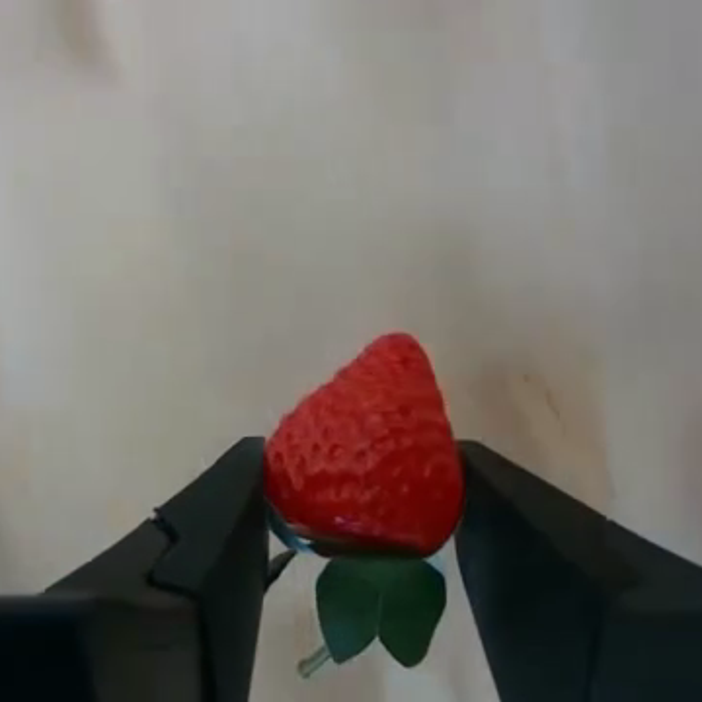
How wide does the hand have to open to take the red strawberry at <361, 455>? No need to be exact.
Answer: approx. 0.03 m
